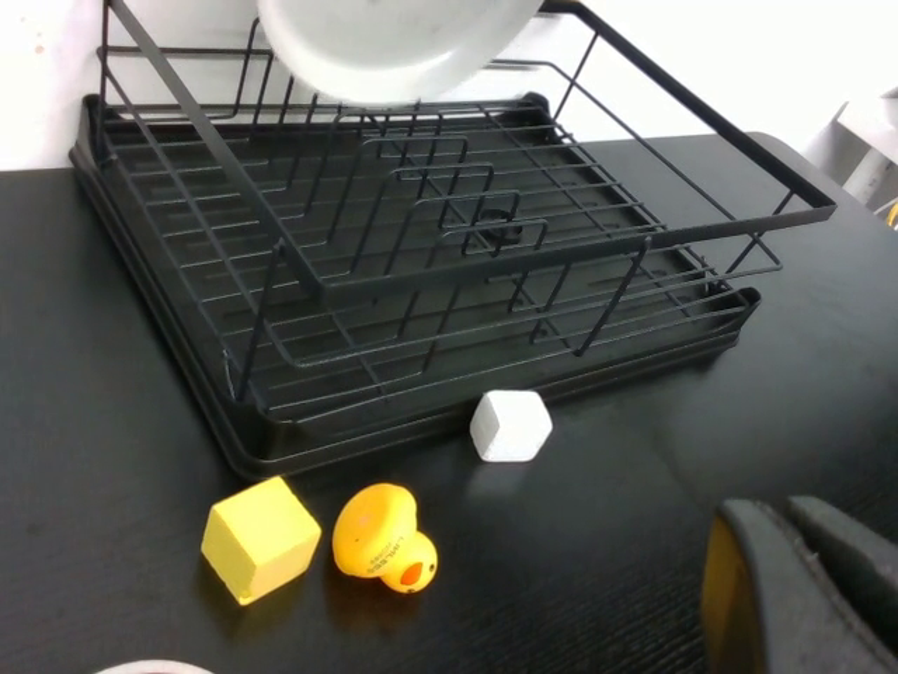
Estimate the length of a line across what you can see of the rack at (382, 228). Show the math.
True span: about 46.0 cm
Edges: (112, 238), (765, 240)
Span in pixels = sqrt((765 - 112)^2 + (240 - 238)^2) = 653 px
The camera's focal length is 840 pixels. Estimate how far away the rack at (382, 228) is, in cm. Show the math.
Depth = focal length * true span / span in pixels = 840 * 46.0 / 653 = 59.2 cm
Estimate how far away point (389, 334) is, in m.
0.55
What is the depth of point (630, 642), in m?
0.44
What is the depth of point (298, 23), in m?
0.50
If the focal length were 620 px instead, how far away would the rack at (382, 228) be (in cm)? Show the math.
Depth = focal length * true span / span in pixels = 620 * 46.0 / 653 = 43.7 cm
